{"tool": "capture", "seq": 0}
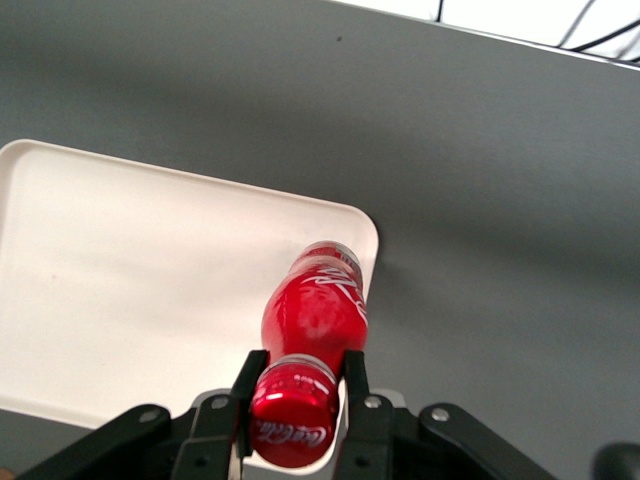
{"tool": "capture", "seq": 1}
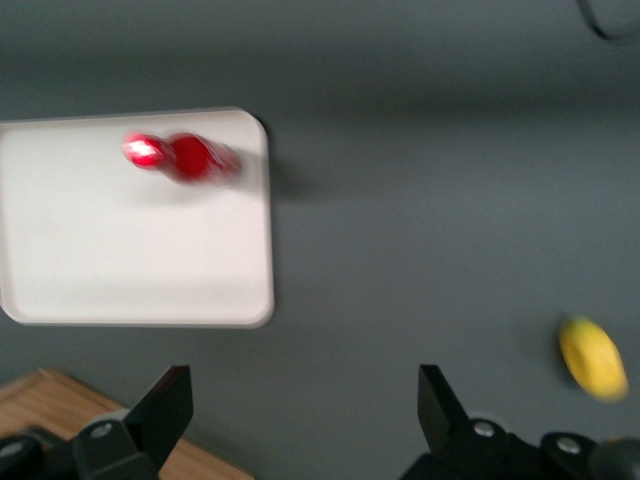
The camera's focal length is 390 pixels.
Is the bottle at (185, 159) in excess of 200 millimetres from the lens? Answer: Yes.
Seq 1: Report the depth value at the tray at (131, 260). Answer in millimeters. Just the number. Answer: 503
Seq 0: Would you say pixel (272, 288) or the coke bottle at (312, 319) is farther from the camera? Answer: pixel (272, 288)
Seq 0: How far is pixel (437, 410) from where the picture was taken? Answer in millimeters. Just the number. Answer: 103
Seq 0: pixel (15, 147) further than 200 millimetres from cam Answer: Yes.
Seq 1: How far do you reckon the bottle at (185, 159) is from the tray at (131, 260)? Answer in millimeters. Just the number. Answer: 223
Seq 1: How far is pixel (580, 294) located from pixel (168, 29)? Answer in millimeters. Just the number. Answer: 598
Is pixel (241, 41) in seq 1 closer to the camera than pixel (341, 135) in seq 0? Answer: No.
